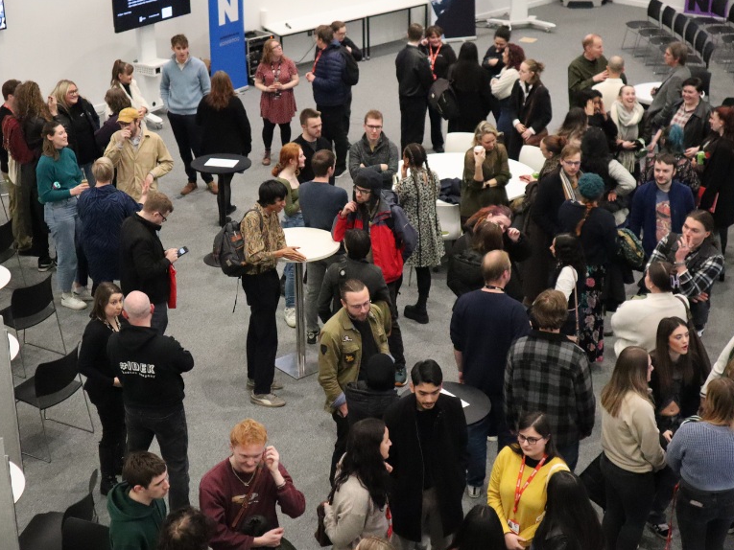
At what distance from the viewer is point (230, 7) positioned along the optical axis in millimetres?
12024

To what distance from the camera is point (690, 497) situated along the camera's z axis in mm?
4408

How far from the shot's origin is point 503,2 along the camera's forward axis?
15.7m

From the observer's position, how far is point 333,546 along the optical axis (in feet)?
13.5

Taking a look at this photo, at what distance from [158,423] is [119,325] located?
62cm

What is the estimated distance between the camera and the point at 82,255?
7.52 meters

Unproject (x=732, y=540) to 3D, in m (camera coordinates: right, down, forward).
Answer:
(1.82, 1.32, 5.14)

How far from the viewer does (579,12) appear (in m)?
15.9

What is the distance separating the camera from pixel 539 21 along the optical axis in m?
15.1

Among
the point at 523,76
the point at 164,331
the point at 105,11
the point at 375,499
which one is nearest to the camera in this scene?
the point at 375,499

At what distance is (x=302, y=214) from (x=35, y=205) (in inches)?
99.5

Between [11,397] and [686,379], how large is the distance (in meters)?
3.46

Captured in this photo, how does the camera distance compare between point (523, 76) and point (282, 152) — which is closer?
point (282, 152)

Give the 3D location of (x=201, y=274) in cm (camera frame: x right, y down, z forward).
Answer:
(-131, 0, 811)

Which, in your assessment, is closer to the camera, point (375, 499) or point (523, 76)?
point (375, 499)

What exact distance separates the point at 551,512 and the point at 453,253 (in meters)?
2.99

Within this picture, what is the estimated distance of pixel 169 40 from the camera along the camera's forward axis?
12.2 meters

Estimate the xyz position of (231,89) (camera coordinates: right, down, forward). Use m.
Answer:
(-1.15, -1.58, 8.71)

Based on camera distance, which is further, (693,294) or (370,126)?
(370,126)

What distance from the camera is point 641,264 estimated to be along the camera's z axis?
256 inches

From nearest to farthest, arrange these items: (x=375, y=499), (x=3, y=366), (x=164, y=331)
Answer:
(x=375, y=499) < (x=3, y=366) < (x=164, y=331)

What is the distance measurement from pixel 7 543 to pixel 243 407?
200cm

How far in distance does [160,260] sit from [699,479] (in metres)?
3.30
